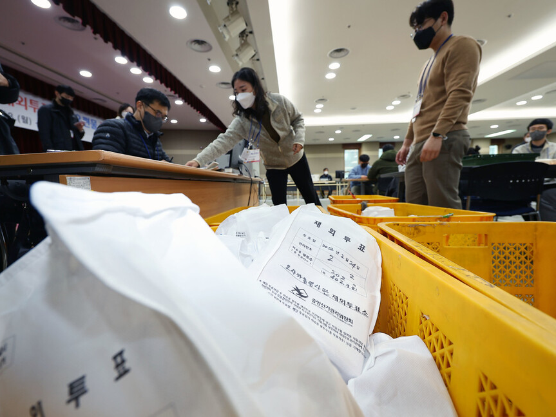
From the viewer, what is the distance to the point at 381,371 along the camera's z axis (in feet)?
0.79

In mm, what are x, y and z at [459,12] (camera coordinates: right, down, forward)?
(2086, -2252, 2708)

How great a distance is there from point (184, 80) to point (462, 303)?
4.47m

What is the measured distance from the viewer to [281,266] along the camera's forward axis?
327mm

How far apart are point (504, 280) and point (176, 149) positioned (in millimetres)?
8121

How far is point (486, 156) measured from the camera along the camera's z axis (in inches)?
70.4

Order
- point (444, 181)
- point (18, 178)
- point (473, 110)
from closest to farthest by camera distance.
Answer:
point (18, 178) < point (444, 181) < point (473, 110)

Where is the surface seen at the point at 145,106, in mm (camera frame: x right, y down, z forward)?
(-852, -654, 1491)

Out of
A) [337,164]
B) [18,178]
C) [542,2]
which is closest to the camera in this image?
[18,178]

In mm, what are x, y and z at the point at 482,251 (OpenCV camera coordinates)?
(400, 85, 463)

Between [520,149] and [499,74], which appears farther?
[499,74]

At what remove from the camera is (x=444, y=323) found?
243mm

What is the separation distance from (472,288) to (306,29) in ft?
11.8

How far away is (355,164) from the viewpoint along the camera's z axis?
10.2 metres

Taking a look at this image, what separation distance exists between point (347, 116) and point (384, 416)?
730 cm

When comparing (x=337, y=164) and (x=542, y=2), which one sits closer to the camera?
(x=542, y=2)

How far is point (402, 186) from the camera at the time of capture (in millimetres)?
1915

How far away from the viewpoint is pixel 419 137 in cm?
116

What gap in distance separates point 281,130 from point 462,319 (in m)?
1.38

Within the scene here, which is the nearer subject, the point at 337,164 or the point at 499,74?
the point at 499,74

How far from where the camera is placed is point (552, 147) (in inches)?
107

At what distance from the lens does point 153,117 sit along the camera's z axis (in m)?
1.51

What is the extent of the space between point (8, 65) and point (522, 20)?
7.18 meters
